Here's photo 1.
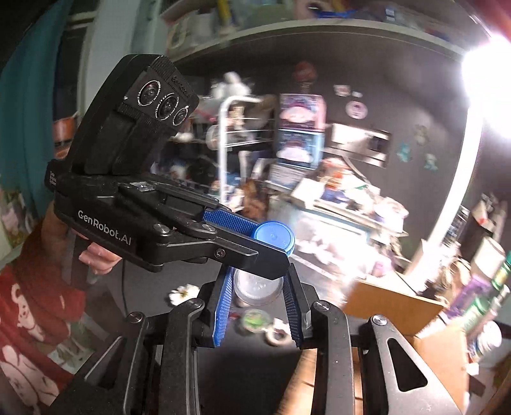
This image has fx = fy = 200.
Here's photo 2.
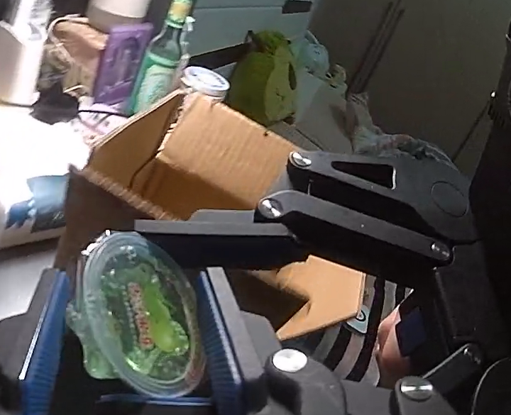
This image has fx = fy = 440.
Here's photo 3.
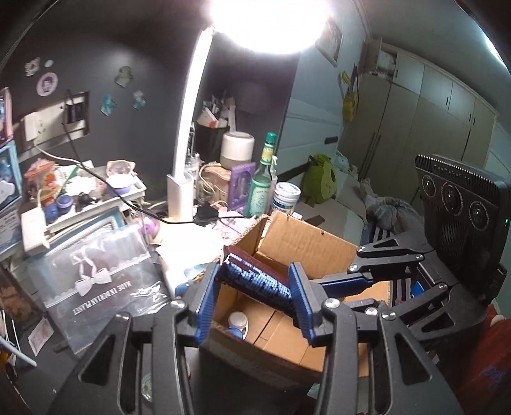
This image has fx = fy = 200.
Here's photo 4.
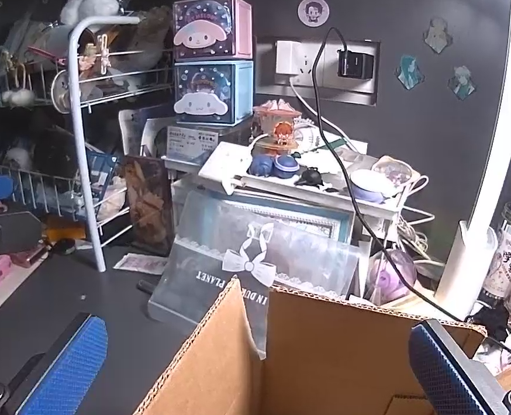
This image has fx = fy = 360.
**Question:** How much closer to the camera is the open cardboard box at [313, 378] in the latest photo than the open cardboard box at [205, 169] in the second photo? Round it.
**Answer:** 16 centimeters.

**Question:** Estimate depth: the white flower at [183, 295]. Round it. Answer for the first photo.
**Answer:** 33 centimeters.

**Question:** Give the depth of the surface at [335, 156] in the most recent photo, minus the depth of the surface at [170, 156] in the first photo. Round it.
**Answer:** -22 centimeters.

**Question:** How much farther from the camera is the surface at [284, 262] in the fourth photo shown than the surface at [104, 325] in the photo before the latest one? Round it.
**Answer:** 20 centimeters.

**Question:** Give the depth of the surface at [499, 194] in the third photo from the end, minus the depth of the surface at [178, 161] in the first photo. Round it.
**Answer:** -44 centimeters.

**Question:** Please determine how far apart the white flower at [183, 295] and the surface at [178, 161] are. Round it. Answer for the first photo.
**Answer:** 41 centimeters.

